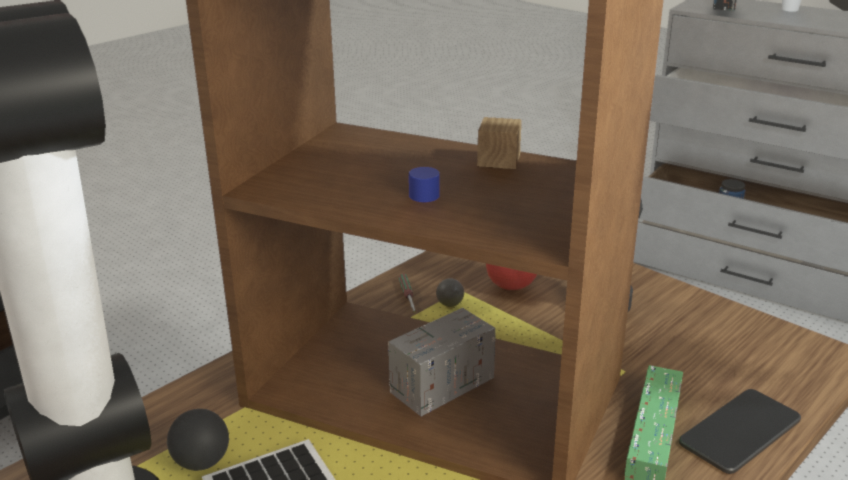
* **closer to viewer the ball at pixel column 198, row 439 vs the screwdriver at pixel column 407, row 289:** The ball.
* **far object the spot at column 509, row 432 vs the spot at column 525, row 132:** The spot at column 525, row 132.
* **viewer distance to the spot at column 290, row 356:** 1.208 meters.
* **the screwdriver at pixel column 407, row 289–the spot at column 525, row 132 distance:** 2.765 meters.
